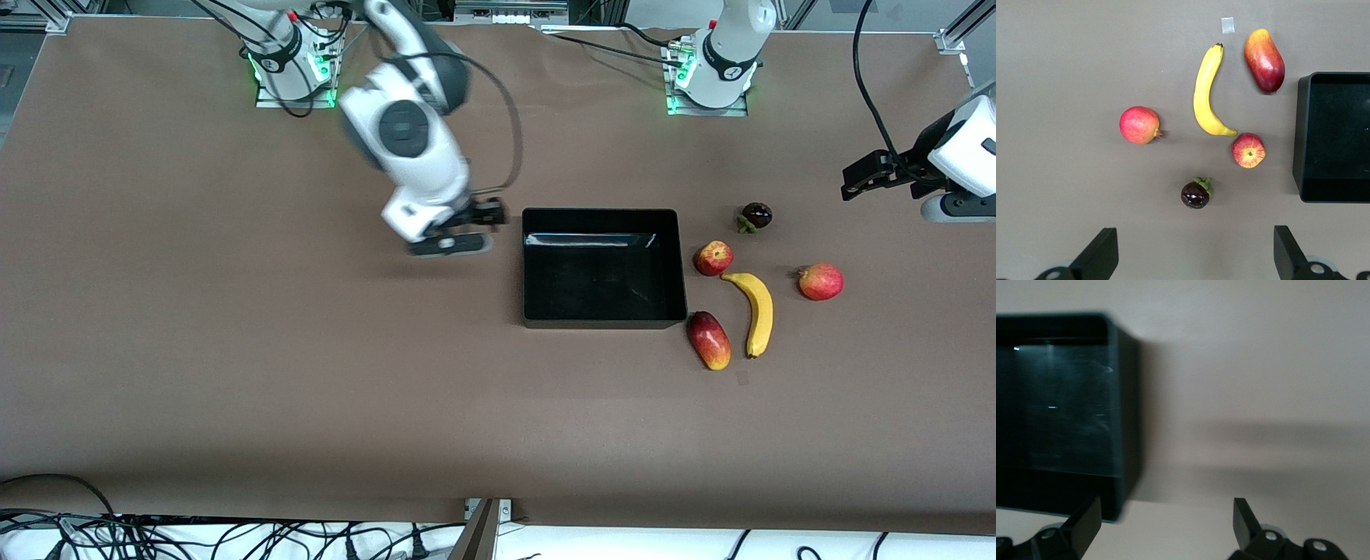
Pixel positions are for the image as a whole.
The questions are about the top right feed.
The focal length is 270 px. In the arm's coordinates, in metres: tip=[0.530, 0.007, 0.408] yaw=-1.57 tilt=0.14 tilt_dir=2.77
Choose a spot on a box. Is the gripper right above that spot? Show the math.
Box: pixel (1304, 136)
Spot straight below the gripper: (1219, 120)
Error right in the image ≈ 0.158 m
Error up in the image ≈ -0.017 m
Image right, in the arm's axes = (cos(yaw), sin(yaw)) = (cos(-1.57), sin(-1.57)) = (0.001, -1.000)
Image up, in the arm's axes = (-sin(yaw), cos(yaw)) = (1.000, 0.001)
Move = error right × image right + error up × image up = 0.158 × (0.001, -1.000) + (-0.017) × (1.000, 0.001) = (-0.017, -0.158) m
New position = tip + move = (0.530, 0.007) + (-0.017, -0.158) = (0.513, -0.151) m
Distance to move = √((-0.017)² + (-0.158)²) = 0.159 m
Lined up (within 0.02 m)? 0.159 ≥ 0.02, so no
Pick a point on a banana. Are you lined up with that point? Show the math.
Banana: pixel (1207, 93)
Spot straight below the gripper: (1219, 120)
Error right in the image ≈ -0.023 m
Error up in the image ≈ 0.059 m
Image right, in the arm's axes = (cos(yaw), sin(yaw)) = (cos(-1.57), sin(-1.57)) = (0.001, -1.000)
Image up, in the arm's axes = (-sin(yaw), cos(yaw)) = (1.000, 0.001)
Move = error right × image right + error up × image up = -0.023 × (0.001, -1.000) + 0.059 × (1.000, 0.001) = (0.059, 0.023) m
New position = tip + move = (0.530, 0.007) + (0.059, 0.023) = (0.589, 0.030) m
Distance to move = √(0.059² + 0.023²) = 0.063 m
Lined up (within 0.02 m)? 0.063 ≥ 0.02, so no
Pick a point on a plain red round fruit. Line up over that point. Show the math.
Plain red round fruit: pixel (1139, 124)
Spot straight below the gripper: (1219, 120)
Error right in the image ≈ -0.153 m
Error up in the image ≈ 0.003 m
Image right, in the arm's axes = (cos(yaw), sin(yaw)) = (cos(-1.57), sin(-1.57)) = (0.001, -1.000)
Image up, in the arm's axes = (-sin(yaw), cos(yaw)) = (1.000, 0.001)
Move = error right × image right + error up × image up = -0.153 × (0.001, -1.000) + 0.003 × (1.000, 0.001) = (0.003, 0.153) m
New position = tip + move = (0.530, 0.007) + (0.003, 0.153) = (0.533, 0.160) m
Distance to move = √(0.003² + 0.153²) = 0.153 m
Lined up already (within 0.02 m)? 0.153 ≥ 0.02, so no
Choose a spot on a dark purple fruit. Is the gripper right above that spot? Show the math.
Dark purple fruit: pixel (1195, 193)
Spot straight below the gripper: (1219, 120)
Error right in the image ≈ -0.051 m
Error up in the image ≈ -0.149 m
Image right, in the arm's axes = (cos(yaw), sin(yaw)) = (cos(-1.57), sin(-1.57)) = (0.001, -1.000)
Image up, in the arm's axes = (-sin(yaw), cos(yaw)) = (1.000, 0.001)
Move = error right × image right + error up × image up = -0.051 × (0.001, -1.000) + (-0.149) × (1.000, 0.001) = (-0.149, 0.051) m
New position = tip + move = (0.530, 0.007) + (-0.149, 0.051) = (0.381, 0.058) m
Distance to move = √((-0.149)² + 0.051²) = 0.157 m
Lined up (within 0.02 m)? 0.157 ≥ 0.02, so no
